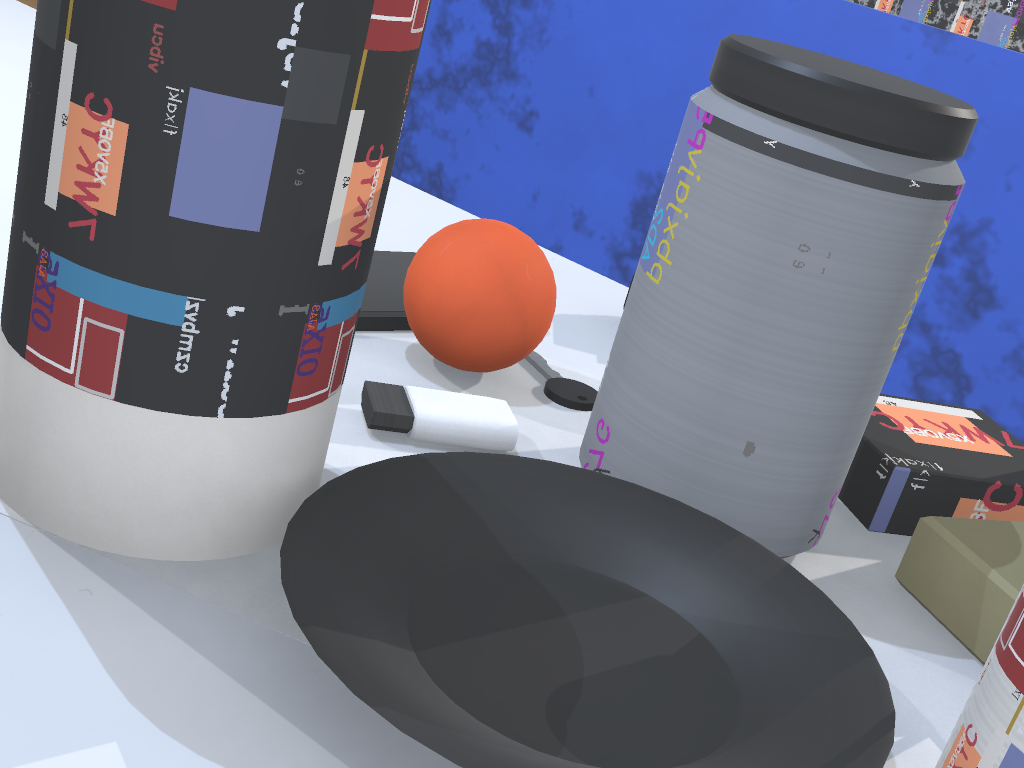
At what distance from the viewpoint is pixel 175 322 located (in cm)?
28.3

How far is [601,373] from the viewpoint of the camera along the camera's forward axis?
1.671 feet

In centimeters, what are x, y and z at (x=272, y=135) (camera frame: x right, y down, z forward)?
(-5.2, -5.3, 27.1)

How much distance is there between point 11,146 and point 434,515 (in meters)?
0.350

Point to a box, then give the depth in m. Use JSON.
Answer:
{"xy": [933, 467], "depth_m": 0.434}

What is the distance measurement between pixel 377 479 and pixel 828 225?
0.458 ft

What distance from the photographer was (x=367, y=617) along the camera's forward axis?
0.952 feet

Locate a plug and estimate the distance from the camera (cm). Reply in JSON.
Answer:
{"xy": [440, 416], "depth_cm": 40.3}

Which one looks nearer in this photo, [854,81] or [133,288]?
[133,288]

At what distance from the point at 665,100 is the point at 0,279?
0.622 meters

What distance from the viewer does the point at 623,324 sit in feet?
1.286

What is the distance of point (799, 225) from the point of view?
0.341 metres

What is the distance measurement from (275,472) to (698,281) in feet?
0.430

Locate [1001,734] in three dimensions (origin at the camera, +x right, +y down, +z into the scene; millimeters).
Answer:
(91, 65, 233)

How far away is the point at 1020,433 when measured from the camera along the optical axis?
2.753 feet

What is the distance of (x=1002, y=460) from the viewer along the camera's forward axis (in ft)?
1.507

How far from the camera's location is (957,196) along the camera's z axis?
14.04 inches

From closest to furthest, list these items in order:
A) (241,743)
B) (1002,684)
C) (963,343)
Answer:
(1002,684) → (241,743) → (963,343)

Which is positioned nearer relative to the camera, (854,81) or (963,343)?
(854,81)
